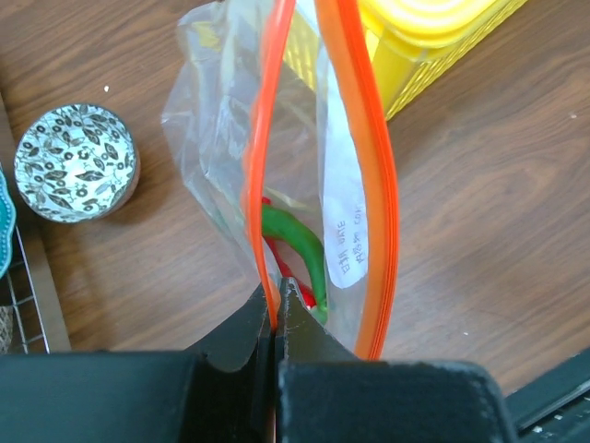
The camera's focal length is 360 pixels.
So how far away from us is the surface at x=514, y=282 in this picture (mm)? Digits only.
361

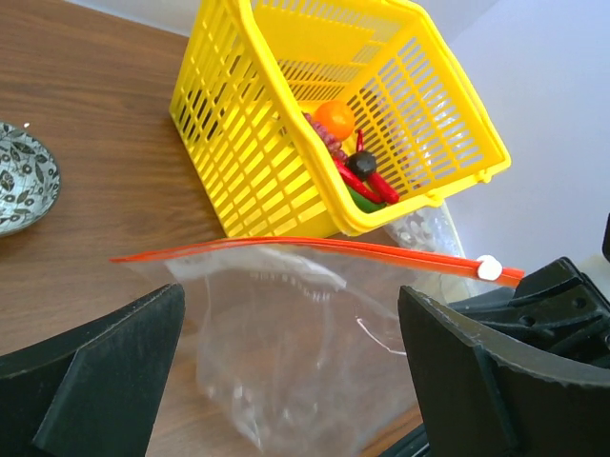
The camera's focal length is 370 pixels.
So how far away from us is the surface at x=502, y=351 in this picture (mm)? Digits only.
83

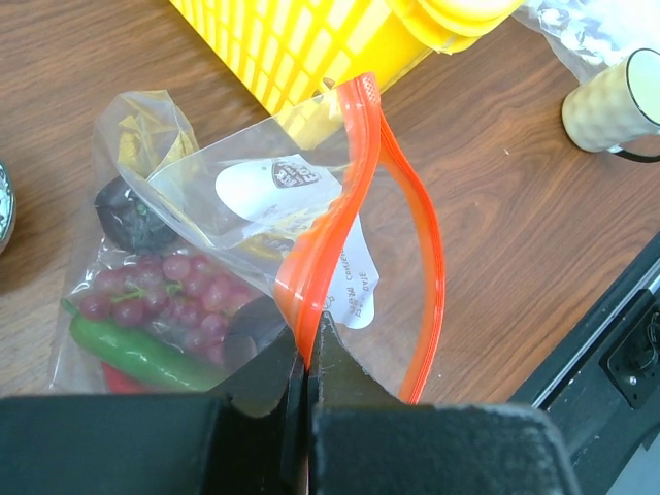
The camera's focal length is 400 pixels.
So how far away from us is the surface at x=143, y=189 in this picture (mm)? Digits only.
262

